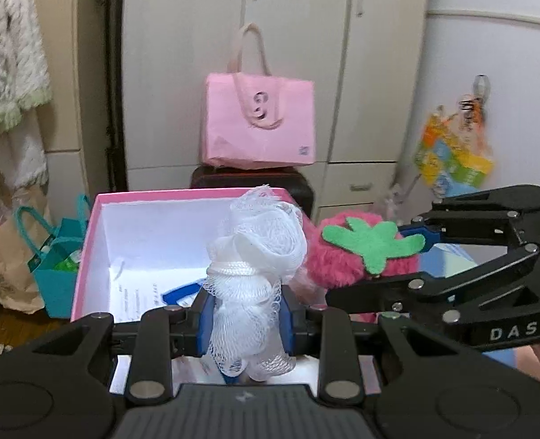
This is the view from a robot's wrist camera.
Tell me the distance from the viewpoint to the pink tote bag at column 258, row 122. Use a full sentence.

The distance from the camera to the pink tote bag at column 258, row 122 is 904 millimetres.

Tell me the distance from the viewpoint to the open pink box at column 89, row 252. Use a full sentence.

The distance from the camera to the open pink box at column 89, row 252 is 243 millimetres.

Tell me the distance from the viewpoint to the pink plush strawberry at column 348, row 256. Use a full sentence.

The distance from the camera to the pink plush strawberry at column 348, row 256 is 156 millimetres.

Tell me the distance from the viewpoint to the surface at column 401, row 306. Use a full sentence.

The distance from the camera to the surface at column 401, row 306 is 140 millimetres.

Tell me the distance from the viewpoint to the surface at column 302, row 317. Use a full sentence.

The distance from the camera to the surface at column 302, row 317 is 115 millimetres.

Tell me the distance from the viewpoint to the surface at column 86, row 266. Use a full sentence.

The distance from the camera to the surface at column 86, row 266 is 228 millimetres.

